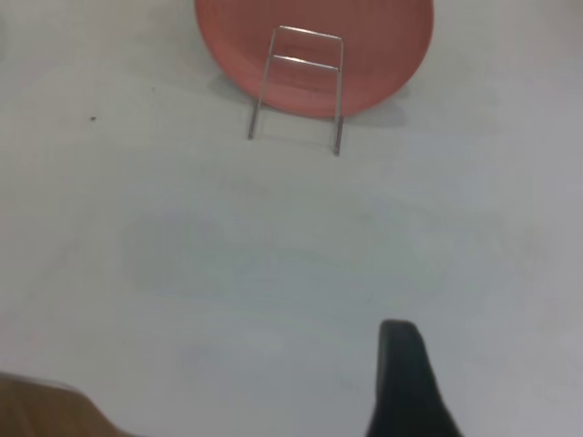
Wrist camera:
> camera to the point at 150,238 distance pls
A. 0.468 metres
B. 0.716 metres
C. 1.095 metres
A.
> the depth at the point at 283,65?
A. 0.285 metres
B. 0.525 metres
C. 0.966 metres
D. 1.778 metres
B.
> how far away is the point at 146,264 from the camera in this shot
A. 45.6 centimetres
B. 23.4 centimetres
A.
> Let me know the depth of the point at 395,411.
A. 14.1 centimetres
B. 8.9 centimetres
B.
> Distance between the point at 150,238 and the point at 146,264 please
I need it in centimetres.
2.4 centimetres
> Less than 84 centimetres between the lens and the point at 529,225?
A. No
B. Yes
B.
